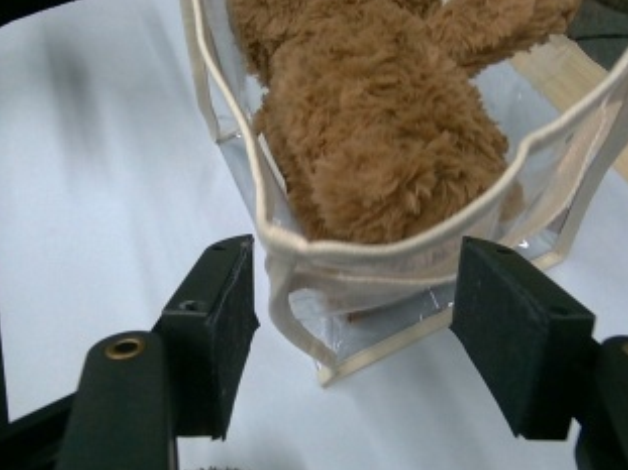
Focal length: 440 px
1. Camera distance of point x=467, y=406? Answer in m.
roughly 0.288m
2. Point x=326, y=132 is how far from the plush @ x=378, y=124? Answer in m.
roughly 0.024m
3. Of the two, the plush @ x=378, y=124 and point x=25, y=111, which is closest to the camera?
the plush @ x=378, y=124
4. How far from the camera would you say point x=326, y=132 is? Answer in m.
roughly 0.201m
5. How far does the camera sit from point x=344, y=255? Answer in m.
roughly 0.162m
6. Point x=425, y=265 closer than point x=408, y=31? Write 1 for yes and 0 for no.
1
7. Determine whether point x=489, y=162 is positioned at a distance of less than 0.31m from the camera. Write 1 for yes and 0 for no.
1
